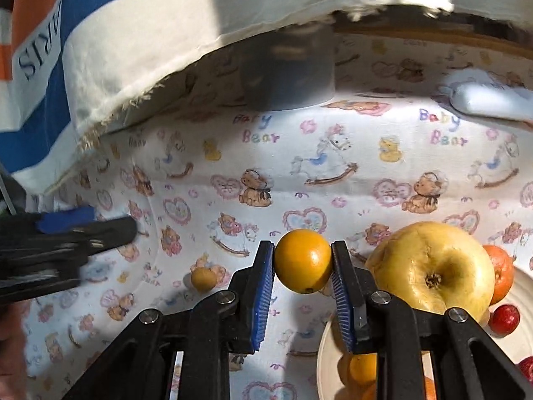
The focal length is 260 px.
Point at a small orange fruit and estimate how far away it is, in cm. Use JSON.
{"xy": [303, 262], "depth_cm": 10.6}
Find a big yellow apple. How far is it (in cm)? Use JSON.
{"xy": [431, 265], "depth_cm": 12.3}
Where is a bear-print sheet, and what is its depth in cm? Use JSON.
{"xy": [214, 177], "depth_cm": 20.4}
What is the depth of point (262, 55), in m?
0.168
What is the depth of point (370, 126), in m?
0.161
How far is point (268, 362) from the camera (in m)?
0.152
